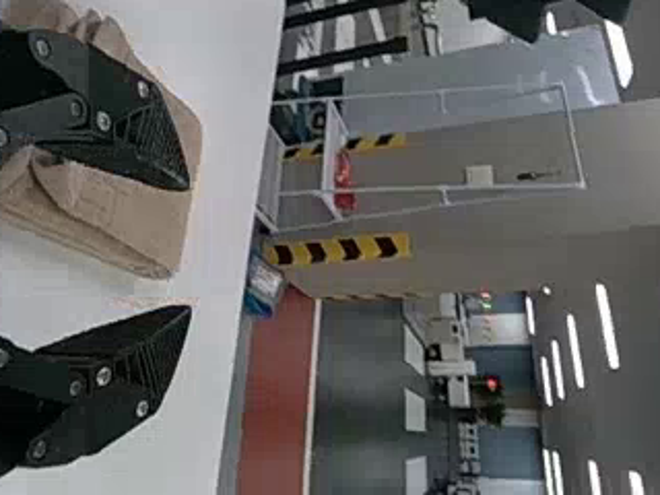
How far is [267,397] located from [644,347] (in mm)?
4021

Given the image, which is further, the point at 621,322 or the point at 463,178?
the point at 621,322

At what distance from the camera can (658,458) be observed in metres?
4.244

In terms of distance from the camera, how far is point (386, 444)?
16.603 ft

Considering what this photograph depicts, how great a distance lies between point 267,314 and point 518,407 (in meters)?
11.502

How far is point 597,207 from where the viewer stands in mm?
1963

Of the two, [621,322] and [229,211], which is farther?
[621,322]

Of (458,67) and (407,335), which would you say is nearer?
(458,67)

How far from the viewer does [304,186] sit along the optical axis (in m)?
2.542

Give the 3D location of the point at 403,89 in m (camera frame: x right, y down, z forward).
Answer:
(0.429, -0.918, 2.581)

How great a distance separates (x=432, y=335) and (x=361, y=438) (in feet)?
15.349

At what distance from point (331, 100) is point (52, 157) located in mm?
2013

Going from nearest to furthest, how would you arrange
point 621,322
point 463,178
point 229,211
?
point 229,211, point 463,178, point 621,322

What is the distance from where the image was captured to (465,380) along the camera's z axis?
982.4 centimetres

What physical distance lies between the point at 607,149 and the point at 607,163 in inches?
3.10

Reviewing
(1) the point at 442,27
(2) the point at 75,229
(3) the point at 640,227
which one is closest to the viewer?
(2) the point at 75,229

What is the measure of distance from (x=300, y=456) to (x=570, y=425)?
7.220 metres

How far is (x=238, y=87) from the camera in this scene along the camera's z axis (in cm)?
66.3

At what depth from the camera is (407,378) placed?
6.502 m

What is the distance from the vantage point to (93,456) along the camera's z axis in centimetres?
38.7

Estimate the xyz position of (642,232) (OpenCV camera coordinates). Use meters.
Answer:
(1.383, -0.069, 1.912)

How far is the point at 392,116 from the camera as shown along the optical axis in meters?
2.535

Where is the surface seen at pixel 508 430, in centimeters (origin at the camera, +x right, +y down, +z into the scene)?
(489.6, 500.0, 1203.8)
